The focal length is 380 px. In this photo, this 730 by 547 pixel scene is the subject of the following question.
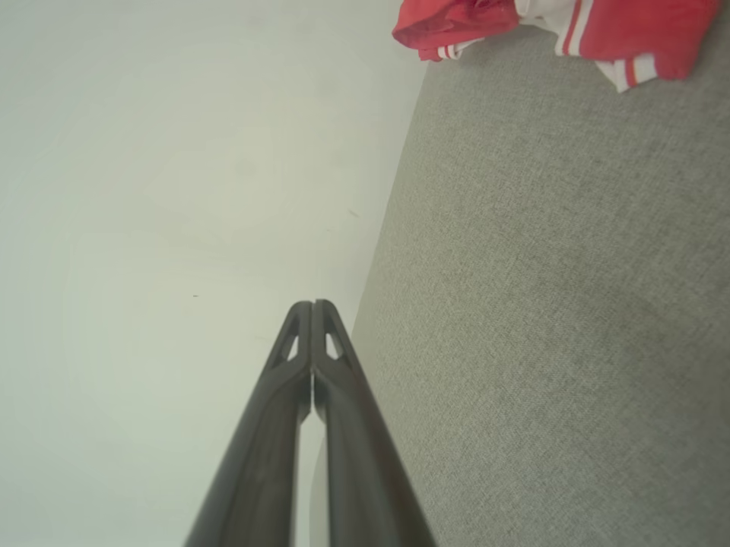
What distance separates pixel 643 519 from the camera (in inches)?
5.31

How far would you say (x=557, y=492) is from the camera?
169 mm

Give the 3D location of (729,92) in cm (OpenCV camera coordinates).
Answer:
(12.0, -6.0, 13.3)

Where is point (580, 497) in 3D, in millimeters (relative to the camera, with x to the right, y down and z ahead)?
(92, 96, 159)

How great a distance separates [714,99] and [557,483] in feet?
0.528

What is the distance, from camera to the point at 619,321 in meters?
0.156

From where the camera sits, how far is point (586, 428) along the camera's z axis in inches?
6.39

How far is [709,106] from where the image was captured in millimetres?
137

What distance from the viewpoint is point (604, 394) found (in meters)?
0.158

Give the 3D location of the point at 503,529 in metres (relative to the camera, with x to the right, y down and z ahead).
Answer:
(0.074, 0.136, 0.193)

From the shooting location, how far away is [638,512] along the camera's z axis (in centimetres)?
13.7

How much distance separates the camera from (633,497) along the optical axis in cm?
14.0

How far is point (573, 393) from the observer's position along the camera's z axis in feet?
0.558
